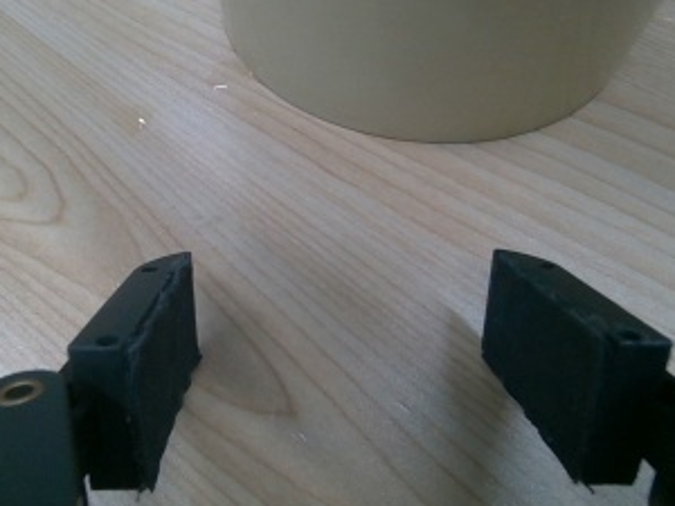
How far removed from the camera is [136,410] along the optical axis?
6.0cm

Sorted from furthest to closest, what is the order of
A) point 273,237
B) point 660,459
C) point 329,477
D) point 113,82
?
point 113,82, point 273,237, point 329,477, point 660,459

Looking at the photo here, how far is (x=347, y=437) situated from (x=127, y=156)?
0.094 m

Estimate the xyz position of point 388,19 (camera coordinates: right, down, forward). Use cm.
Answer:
(1.1, -5.2, 10.9)

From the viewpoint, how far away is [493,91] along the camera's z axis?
0.411 feet

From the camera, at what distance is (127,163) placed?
0.130 meters

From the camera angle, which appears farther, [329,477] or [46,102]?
[46,102]

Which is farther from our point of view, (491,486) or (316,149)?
(316,149)

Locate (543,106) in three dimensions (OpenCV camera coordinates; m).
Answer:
(0.055, -0.039, 0.135)

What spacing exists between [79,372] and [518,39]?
0.111m

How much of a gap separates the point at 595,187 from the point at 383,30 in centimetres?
7.0

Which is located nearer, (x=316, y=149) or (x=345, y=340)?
(x=345, y=340)

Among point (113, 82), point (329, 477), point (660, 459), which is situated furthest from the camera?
point (113, 82)

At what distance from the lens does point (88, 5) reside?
0.539 feet

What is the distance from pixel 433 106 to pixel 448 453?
8.3cm

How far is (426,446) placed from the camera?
0.099 m

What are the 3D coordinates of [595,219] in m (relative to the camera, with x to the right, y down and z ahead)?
(0.065, -0.009, 0.129)

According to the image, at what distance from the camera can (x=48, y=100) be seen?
0.460ft

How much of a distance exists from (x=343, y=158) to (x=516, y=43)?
49 mm

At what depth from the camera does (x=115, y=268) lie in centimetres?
11.3

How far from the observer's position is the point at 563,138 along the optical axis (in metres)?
0.143

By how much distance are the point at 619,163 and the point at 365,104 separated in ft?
0.234

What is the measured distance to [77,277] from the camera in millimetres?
112
